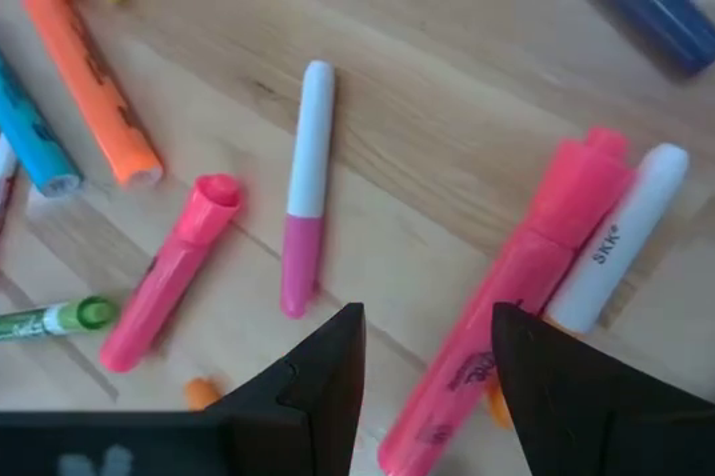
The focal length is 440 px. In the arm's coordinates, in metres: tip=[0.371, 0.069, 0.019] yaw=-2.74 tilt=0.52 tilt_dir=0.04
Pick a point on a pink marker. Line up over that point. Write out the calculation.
Pink marker: at (519, 294)
Where the gripper would land: (466, 286)
Offset right in the image ≈ 0.019 m
Offset up in the image ≈ 0.004 m
Image right, in the arm's axes = (cos(yaw), sin(yaw)) = (cos(-2.74), sin(-2.74)) = (-0.920, -0.391)
Image up, in the arm's axes = (-sin(yaw), cos(yaw)) = (0.391, -0.920)
Move = offset right * image right + offset up * image up = 0.019 * (-0.920, -0.391) + 0.004 * (0.391, -0.920) = (-0.016, -0.011) m
New position = tip + move = (0.371, 0.069) + (-0.016, -0.011) = (0.355, 0.058) m
Distance to move = sqrt((-0.016)^2 + (-0.011)^2) = 0.019 m
Lined up before moving (within 0.02 m)? 0.019 < 0.02, so yes
